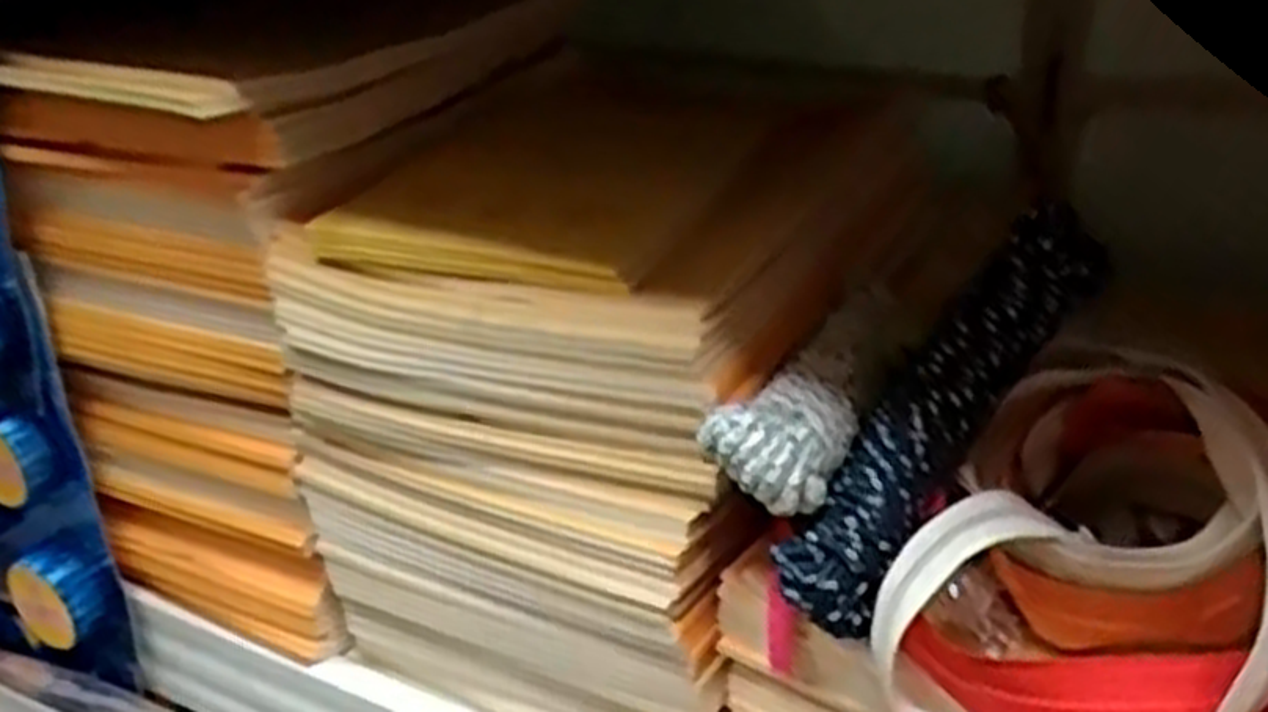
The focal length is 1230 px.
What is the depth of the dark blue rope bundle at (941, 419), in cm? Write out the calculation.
Edge pixels: (1074, 209), (802, 613)
Actual size ~ 15.9 cm
Size in the image = sqrt((1074 - 802)**2 + (613 - 209)**2) = 487 px
Distance = focal length * actual size / size in the image = 1230 * 15.9 / 487 = 40.2 cm
